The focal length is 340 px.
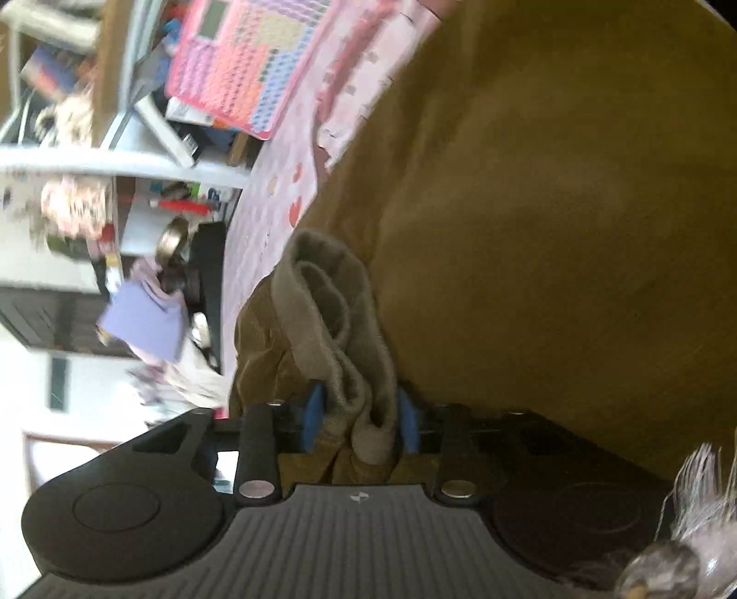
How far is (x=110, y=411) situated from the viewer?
2108 mm

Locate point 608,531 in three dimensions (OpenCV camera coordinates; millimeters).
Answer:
(43, 38, 37)

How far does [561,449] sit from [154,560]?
0.284 ft

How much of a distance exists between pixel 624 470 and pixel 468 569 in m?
0.043

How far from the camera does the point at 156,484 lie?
5.3 centimetres

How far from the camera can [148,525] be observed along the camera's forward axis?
0.043 metres

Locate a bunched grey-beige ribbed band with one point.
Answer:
[341, 332]

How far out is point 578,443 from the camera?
6.6 cm

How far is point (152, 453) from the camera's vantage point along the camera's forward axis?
0.063 metres

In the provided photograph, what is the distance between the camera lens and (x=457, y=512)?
0.171 feet

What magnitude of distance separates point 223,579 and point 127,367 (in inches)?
113.73

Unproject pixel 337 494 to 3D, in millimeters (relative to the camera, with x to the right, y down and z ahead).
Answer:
(-4, 35, 58)

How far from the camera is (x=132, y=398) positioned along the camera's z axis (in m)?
2.228

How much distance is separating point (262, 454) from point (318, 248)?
0.369ft

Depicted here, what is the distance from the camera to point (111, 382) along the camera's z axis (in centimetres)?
216.9
